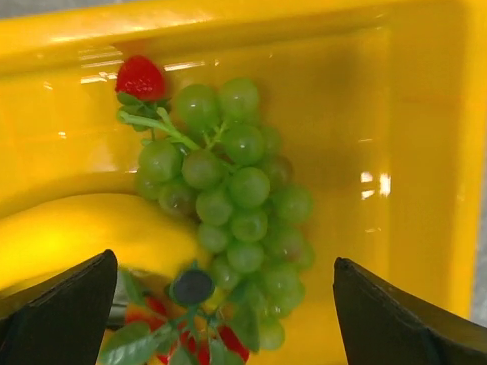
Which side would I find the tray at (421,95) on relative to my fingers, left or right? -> right
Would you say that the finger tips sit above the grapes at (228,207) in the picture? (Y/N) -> N
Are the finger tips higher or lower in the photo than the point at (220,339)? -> higher
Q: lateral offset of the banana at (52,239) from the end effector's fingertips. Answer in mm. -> left: 84 mm
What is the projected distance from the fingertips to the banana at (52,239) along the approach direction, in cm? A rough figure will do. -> 3 cm
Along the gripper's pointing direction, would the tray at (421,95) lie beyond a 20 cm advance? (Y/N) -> N
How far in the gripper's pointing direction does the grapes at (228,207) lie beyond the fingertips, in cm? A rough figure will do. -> 4 cm
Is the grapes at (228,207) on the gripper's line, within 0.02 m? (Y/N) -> Y
